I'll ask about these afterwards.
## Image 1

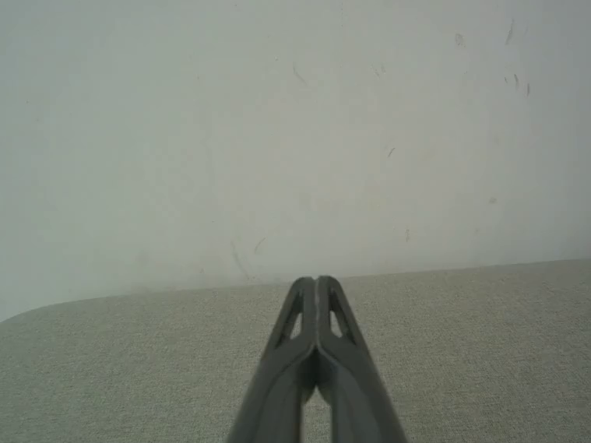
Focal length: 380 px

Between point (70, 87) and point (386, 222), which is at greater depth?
point (386, 222)

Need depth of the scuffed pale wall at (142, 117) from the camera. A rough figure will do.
500 mm

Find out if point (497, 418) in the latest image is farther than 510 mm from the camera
no

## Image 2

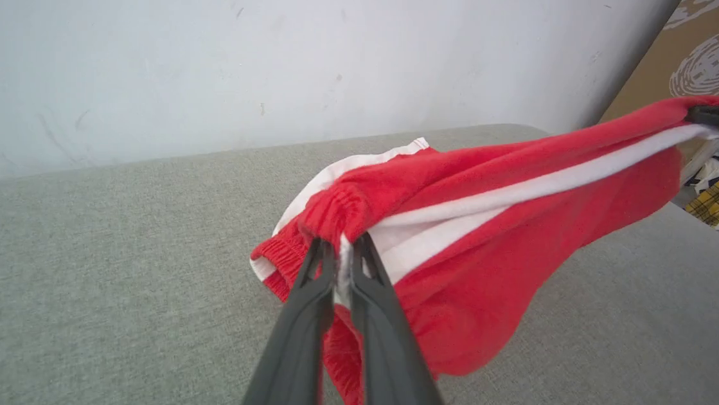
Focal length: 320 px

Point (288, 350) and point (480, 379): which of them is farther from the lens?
point (480, 379)

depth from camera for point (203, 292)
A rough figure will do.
202 mm

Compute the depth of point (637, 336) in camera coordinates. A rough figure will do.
240 mm

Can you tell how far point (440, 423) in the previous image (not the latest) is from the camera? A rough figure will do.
239 mm

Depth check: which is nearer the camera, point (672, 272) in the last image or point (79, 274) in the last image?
point (79, 274) in the last image

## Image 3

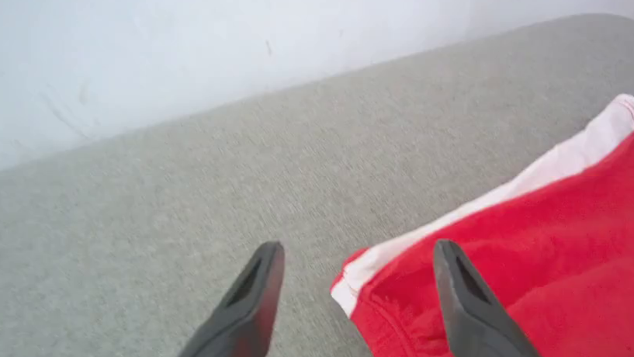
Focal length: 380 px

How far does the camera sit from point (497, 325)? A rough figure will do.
66 mm

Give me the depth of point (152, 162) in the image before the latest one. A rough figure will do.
318 mm

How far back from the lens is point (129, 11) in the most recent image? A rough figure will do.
445 mm

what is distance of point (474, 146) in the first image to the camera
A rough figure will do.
522 mm

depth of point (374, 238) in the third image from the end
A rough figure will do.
589 mm

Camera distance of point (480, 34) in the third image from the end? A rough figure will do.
452 mm

